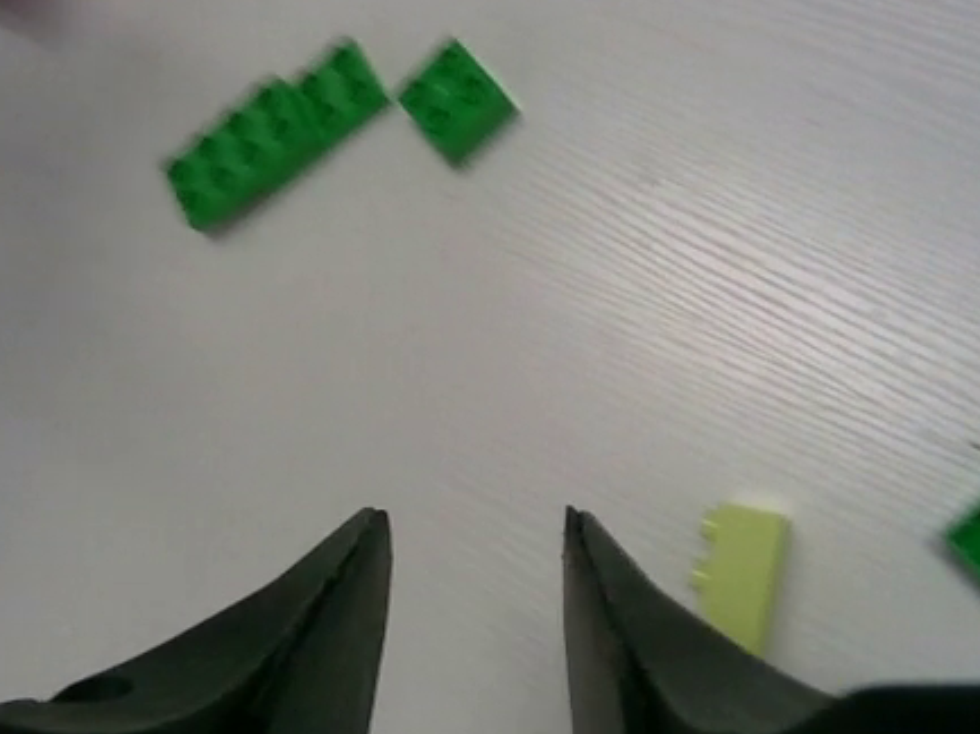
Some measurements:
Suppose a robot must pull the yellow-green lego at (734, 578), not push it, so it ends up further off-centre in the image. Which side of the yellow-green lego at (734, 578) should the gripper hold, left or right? right
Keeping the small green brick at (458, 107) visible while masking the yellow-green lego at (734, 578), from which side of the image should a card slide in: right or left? right
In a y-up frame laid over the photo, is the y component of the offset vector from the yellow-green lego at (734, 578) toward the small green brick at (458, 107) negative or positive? positive
